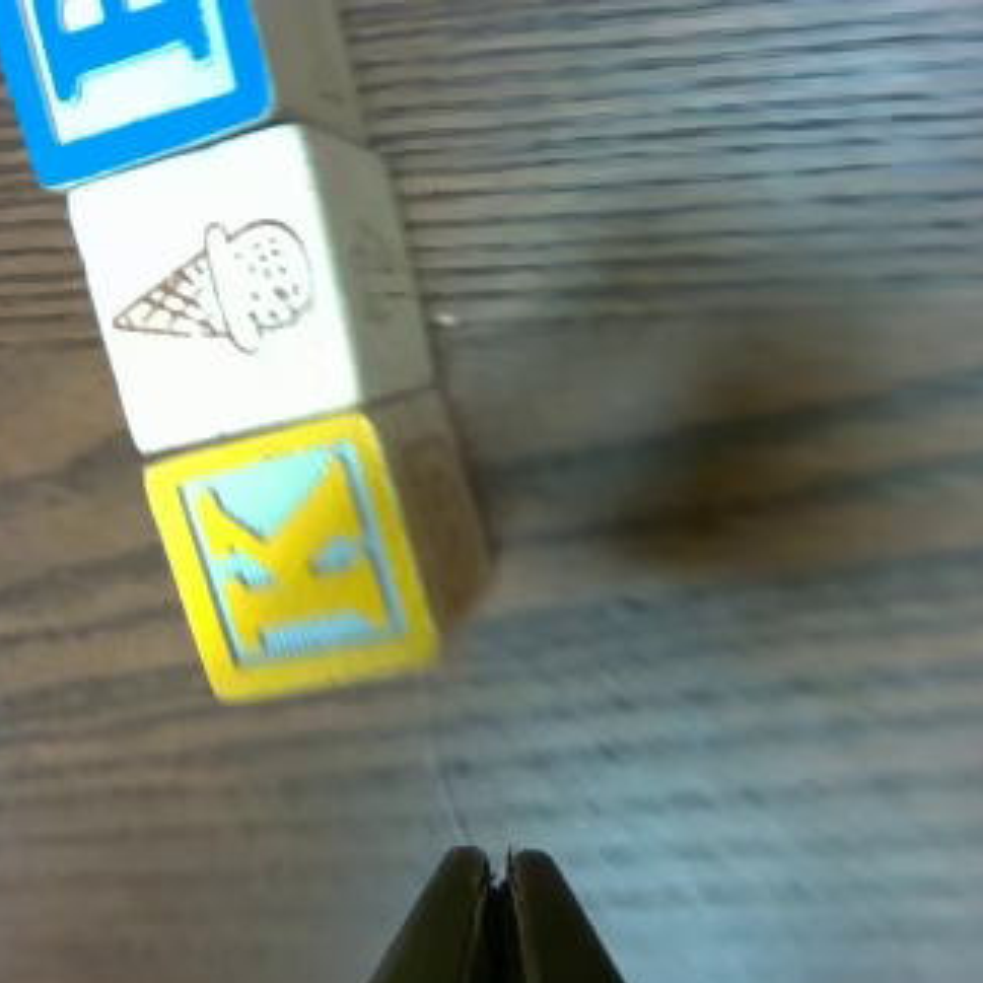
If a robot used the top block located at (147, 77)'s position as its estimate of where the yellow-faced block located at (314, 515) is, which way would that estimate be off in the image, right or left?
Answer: left
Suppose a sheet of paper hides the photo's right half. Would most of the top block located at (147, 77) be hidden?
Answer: no
